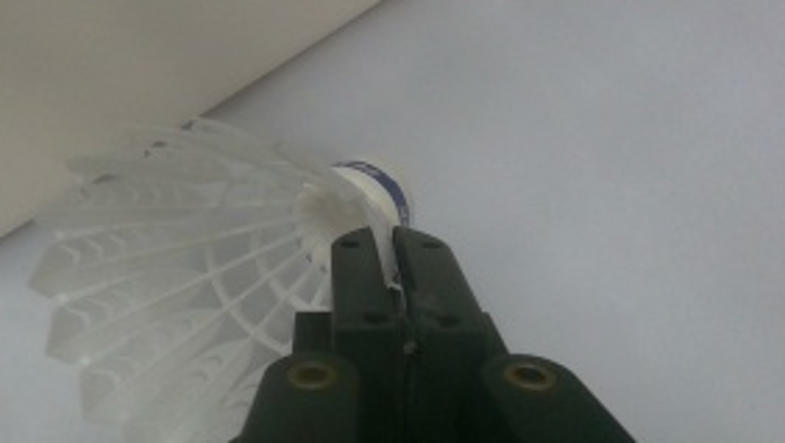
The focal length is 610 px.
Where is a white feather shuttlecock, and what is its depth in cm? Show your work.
Location: (196, 291)
Edge pixels: (81, 392), (274, 143)
Apparent size = sqrt((274 - 81)**2 + (392 - 143)**2) = 315 px
Real size ~ 8.0 cm
Distance = focal length * real size / apparent size = 610 * 8.0 / 315 = 15.5 cm
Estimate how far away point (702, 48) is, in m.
0.233
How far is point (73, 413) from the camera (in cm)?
16.1
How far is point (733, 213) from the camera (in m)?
0.203
